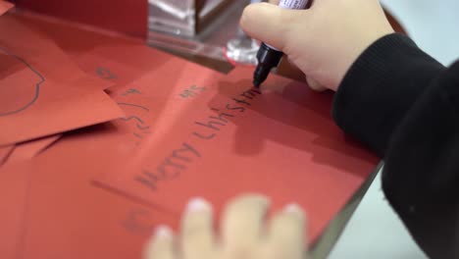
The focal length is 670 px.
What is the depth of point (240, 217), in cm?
28.5
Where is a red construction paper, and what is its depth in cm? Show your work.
Position in the image: (248, 150)
Edge pixels: (103, 170), (374, 156)
Span in pixels = √((374 − 103)² + (170 − 156)²) = 271 px
Physical span ≈ 14.0 cm
Distance from the camera = focal length × physical span / span in pixels = 670 × 14.0 / 271 = 34.6 cm
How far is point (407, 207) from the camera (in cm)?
32.9
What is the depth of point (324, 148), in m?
0.355
